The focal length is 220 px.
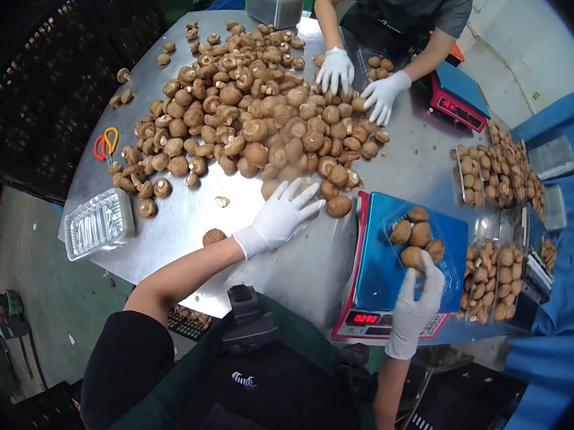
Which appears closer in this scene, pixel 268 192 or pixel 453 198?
pixel 268 192

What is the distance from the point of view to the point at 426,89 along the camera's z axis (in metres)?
0.60

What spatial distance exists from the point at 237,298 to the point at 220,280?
0.21m

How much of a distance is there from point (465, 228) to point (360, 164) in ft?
1.03

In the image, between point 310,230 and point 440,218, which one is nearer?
point 440,218

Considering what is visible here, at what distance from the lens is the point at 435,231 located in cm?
37.8

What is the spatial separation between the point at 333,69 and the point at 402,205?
0.39m

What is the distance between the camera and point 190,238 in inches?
18.10

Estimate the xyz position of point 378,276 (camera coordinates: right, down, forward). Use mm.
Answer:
(169, 114, 371)

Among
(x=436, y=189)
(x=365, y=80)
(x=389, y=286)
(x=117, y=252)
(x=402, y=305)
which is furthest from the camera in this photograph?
(x=365, y=80)

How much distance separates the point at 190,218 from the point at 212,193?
7.8cm

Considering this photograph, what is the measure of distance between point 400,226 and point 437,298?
142 millimetres

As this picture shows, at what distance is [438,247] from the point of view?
0.34m

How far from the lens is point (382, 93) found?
49.5 cm

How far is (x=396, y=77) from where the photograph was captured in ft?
1.57

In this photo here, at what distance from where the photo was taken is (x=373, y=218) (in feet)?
1.28

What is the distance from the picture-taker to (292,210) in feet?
1.37

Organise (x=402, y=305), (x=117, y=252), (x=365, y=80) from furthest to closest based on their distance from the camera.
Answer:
1. (x=365, y=80)
2. (x=117, y=252)
3. (x=402, y=305)

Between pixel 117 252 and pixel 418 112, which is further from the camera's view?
pixel 418 112

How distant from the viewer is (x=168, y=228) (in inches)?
17.91

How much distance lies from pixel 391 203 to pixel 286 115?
0.908 ft

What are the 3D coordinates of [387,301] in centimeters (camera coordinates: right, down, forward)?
(18.9, 16.3, 36.2)

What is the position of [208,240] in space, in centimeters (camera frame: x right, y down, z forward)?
(-16.0, 5.2, 42.6)
